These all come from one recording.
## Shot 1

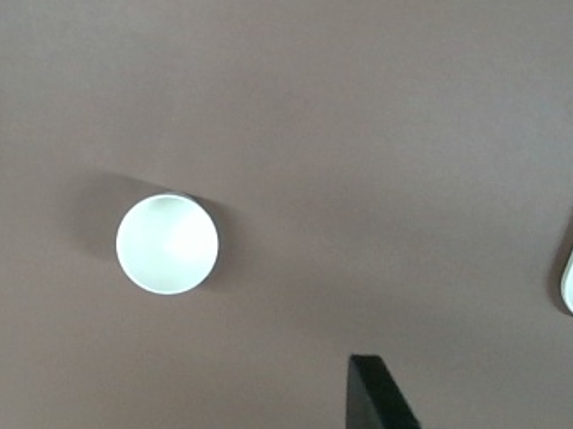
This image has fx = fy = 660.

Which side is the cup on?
left
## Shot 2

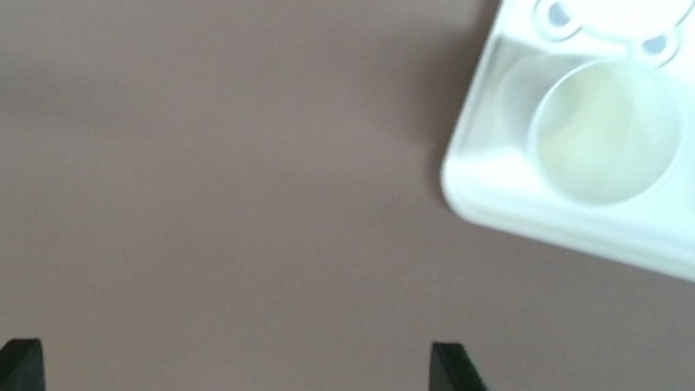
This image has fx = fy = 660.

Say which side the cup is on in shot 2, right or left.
right
